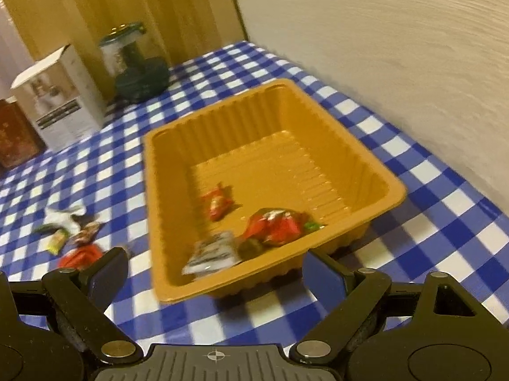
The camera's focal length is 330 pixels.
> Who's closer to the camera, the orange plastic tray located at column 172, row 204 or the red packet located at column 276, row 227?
the red packet
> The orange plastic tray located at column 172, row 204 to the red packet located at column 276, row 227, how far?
approximately 11.8 centimetres
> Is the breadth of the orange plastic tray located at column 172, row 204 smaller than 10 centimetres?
no
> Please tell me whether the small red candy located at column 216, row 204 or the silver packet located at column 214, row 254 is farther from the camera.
the small red candy
